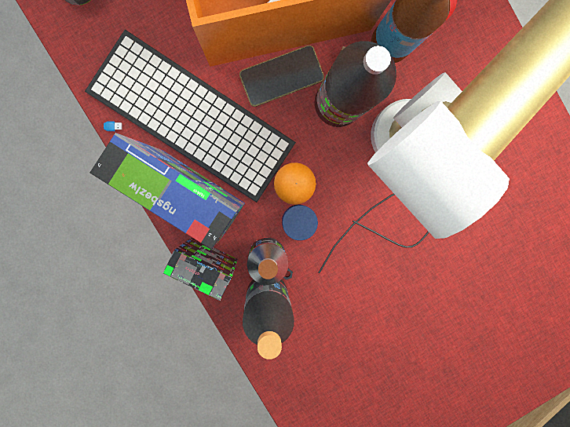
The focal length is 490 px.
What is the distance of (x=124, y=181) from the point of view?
60.3cm

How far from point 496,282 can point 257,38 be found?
62.2cm

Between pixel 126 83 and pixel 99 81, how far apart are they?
0.047 meters

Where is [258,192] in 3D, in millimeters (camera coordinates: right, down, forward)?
(-47, -38, 883)

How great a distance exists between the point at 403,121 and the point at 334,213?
0.260m

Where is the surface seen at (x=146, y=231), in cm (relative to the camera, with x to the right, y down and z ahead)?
(-44.5, 5.7, 158.6)

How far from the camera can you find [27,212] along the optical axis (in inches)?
61.66

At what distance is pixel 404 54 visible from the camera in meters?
0.839

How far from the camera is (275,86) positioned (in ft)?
2.887

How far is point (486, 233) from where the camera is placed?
0.921 m

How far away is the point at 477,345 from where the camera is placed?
932mm

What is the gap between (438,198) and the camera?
0.462 m

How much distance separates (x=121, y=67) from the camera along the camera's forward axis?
85.8cm

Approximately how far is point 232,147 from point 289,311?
1.048 feet

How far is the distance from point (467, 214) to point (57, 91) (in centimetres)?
145.7

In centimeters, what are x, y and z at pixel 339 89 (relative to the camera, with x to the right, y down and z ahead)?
(7.4, -16.7, 65.9)

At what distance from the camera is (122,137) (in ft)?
1.969

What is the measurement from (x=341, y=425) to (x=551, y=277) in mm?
488
